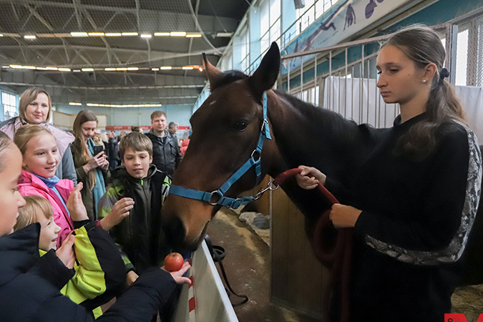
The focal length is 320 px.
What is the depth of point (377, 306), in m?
1.09
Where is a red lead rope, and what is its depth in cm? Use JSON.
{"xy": [330, 258], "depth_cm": 116.8}
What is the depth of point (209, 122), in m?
1.22
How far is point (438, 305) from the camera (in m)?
0.96
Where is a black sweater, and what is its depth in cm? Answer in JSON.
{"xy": [417, 195], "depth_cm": 94.3}
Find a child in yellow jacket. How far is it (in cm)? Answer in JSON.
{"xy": [80, 260], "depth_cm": 109.1}
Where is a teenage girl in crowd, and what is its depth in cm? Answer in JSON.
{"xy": [44, 174], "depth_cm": 142.9}
